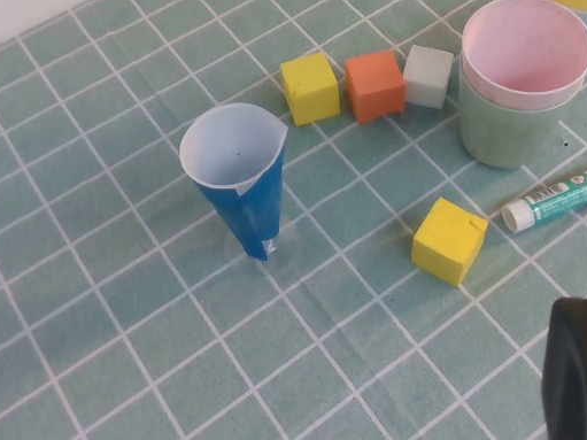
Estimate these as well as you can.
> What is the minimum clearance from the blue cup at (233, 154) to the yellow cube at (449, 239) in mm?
Roughly 78 millimeters.
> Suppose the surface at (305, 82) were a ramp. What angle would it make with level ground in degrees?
Roughly 1°.
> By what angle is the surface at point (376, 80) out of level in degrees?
Roughly 1°.
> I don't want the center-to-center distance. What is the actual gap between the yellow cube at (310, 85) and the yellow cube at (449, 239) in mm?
Roughly 115 millimeters.
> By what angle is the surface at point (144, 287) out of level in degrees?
Roughly 0°.
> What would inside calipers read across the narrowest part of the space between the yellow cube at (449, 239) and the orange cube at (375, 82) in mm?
Roughly 94 millimeters.
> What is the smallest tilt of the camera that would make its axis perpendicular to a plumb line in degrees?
Roughly 61°.
